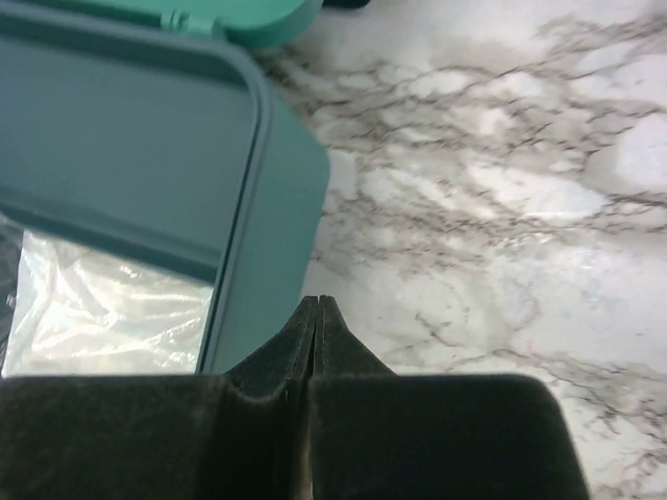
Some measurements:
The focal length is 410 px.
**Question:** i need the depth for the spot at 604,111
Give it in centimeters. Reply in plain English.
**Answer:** About 22.6 centimetres.

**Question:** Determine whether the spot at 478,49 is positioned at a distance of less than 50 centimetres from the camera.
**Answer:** Yes

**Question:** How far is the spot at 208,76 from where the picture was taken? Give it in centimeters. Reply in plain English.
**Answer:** The spot at 208,76 sits about 15.6 centimetres away.

